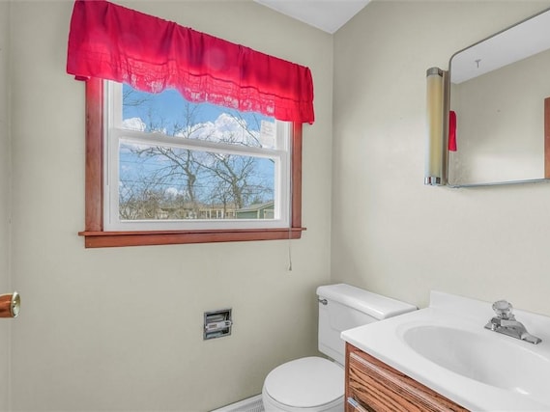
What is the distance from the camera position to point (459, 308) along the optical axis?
1.27m

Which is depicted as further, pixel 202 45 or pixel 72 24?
pixel 202 45

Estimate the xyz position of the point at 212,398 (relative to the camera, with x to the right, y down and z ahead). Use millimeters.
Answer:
(-344, 1052, 1673)

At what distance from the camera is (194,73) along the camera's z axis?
5.04ft

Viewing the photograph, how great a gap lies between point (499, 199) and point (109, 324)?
175 cm

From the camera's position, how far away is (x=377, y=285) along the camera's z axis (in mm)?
1688

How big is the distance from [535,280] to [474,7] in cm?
110

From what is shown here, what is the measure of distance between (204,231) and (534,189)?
142cm

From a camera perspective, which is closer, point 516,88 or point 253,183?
point 516,88

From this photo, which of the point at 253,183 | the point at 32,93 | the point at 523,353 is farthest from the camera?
the point at 253,183

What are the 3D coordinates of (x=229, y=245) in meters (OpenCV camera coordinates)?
(-0.25, 0.22, 1.71)

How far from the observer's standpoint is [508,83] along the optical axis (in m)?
1.14

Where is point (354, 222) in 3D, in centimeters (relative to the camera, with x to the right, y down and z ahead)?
(48, 10, 185)

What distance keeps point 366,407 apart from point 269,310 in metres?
0.89

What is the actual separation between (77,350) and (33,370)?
0.17m

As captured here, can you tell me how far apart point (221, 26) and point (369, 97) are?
92cm

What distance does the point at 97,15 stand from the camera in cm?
132

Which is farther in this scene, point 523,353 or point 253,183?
point 253,183

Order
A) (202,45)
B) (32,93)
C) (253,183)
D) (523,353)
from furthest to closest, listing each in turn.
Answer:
(253,183) > (202,45) > (32,93) > (523,353)

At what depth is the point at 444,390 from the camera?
2.51ft

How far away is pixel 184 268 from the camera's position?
159 centimetres

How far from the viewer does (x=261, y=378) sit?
1.82 metres

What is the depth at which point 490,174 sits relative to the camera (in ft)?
3.87
